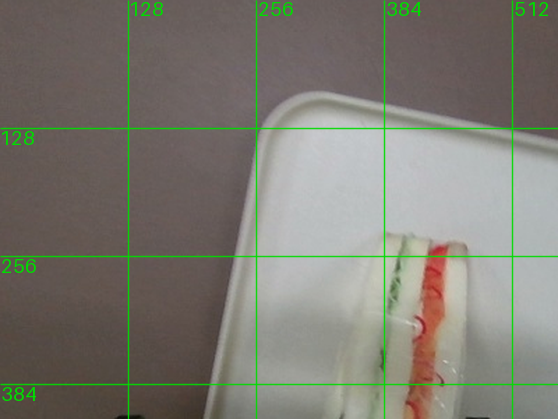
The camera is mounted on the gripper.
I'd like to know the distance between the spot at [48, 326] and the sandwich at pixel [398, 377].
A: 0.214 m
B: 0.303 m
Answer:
A
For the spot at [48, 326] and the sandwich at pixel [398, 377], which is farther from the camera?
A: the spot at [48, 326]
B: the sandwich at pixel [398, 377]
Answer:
A
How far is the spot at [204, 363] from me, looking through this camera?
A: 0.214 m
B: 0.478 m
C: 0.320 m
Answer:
C
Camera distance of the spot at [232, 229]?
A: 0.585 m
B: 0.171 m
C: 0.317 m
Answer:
C
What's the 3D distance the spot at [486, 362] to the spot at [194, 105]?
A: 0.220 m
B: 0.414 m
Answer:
A
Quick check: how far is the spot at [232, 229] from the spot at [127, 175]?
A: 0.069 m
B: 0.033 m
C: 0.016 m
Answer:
A
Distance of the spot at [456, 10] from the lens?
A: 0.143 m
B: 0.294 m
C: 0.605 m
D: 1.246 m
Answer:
B
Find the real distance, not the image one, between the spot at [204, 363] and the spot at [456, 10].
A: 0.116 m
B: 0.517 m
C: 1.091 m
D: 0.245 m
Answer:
D
